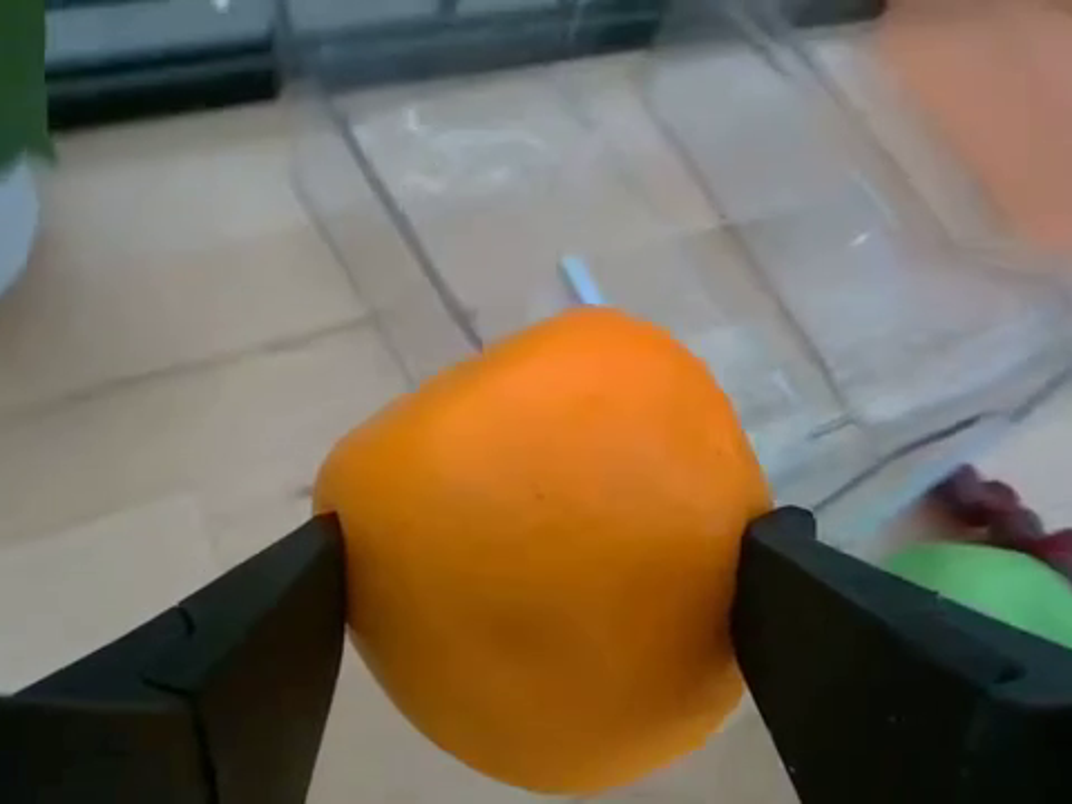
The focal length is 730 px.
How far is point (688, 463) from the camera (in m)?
0.092
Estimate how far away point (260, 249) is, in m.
0.297
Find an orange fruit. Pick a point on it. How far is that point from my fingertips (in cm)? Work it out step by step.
Where the fingertips would meet: at (528, 536), depth ~ 11.0 cm
Orange fruit: at (537, 548), depth ~ 8.9 cm
Ahead = object depth - fingertip depth = 8.9 - 11.0 = -2.1 cm
Right of the fingertips ~ -0.1 cm
Down from the fingertips ~ -0.2 cm
Total distance = sqrt(ahead**2 + right**2 + down**2) = sqrt((-2.1)**2 + (-0.1)**2 + (-0.2)**2) = 2.1 cm
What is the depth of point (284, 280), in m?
0.295
